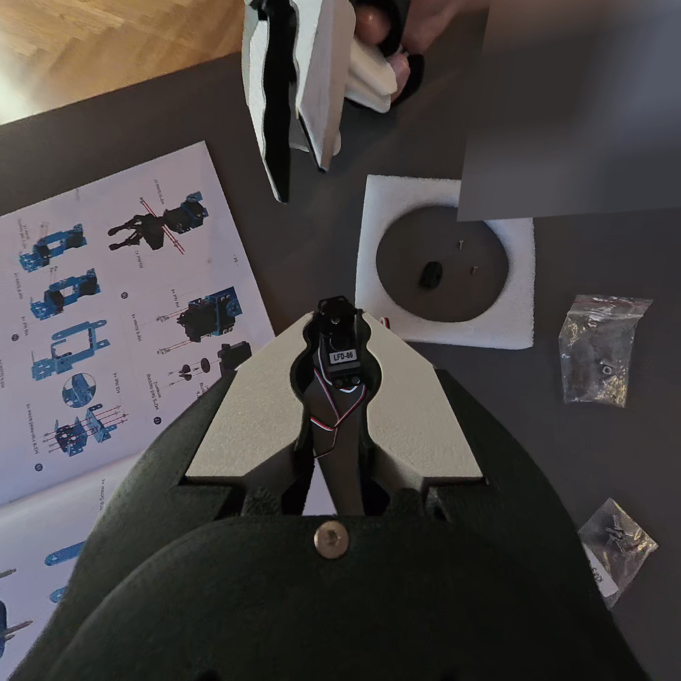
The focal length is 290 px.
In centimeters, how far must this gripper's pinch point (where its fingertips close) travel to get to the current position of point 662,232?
24.9

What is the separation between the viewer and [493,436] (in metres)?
0.072

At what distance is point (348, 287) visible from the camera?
0.209 m

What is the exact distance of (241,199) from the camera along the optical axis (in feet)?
0.727

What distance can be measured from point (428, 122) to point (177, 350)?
0.259 m

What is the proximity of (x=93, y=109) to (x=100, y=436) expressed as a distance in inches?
10.36

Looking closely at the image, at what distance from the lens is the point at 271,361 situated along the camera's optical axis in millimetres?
99

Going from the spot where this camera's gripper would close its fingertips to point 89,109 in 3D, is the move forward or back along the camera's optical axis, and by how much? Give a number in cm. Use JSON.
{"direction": "forward", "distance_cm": 8.3}

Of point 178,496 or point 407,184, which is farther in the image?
point 407,184

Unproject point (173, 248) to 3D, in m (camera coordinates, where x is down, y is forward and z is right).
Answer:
(-0.070, 0.217, -0.127)

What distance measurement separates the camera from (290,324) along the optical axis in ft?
0.678

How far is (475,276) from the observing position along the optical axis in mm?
208

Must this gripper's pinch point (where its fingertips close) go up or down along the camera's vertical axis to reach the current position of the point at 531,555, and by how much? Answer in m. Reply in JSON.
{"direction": "down", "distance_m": 0.053}

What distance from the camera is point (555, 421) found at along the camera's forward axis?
192 millimetres

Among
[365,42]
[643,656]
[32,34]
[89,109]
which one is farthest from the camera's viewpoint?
[32,34]

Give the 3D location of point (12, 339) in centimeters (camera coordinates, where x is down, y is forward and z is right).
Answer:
(0.0, 21.0, -24.1)

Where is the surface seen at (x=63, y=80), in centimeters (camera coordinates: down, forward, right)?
(-135.7, 149.0, -144.4)

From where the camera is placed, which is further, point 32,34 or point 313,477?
point 32,34

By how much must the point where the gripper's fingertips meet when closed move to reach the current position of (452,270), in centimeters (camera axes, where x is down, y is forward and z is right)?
(-3.7, 5.6, 8.2)

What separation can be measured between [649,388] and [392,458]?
23.3 cm

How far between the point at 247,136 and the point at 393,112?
11.9 centimetres

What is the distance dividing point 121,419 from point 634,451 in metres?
0.345

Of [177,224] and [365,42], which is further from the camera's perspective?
[177,224]

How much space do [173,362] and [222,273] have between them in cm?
7.3

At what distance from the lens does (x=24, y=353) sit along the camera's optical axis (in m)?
0.208

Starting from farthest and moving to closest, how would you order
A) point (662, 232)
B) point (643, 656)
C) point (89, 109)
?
point (89, 109) → point (662, 232) → point (643, 656)

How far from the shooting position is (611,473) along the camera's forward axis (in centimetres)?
18.6
